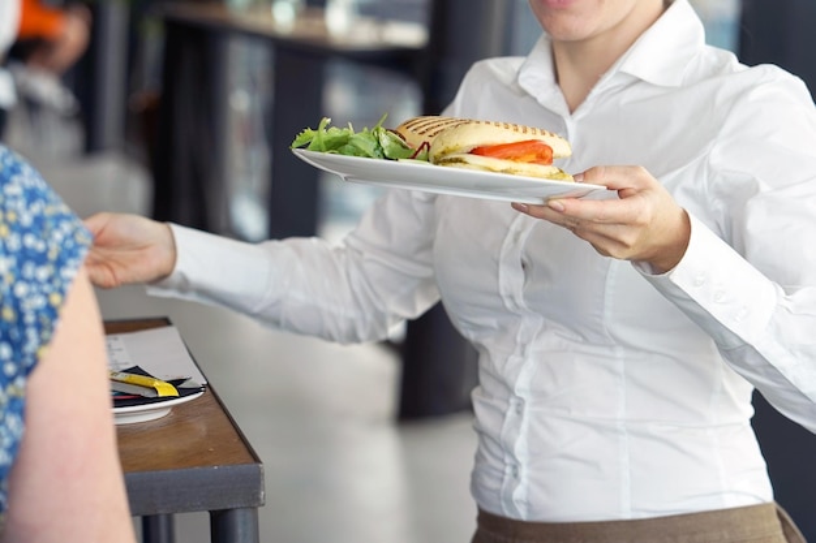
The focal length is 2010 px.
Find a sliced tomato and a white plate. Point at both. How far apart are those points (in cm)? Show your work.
Sliced tomato: pixel (518, 151), depth ≈ 193.9 cm
White plate: pixel (443, 177), depth ≈ 182.2 cm
Offset across the image ≈ 8.0 cm
Depth offset = 193.9 - 182.2 = 11.7 cm
Straight-line distance = √(offset across the image² + depth offset²) = √(8.0² + 11.7²) = 14.2 cm
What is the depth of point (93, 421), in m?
1.528
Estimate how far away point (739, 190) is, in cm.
200.6
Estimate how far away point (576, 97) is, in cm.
221.4
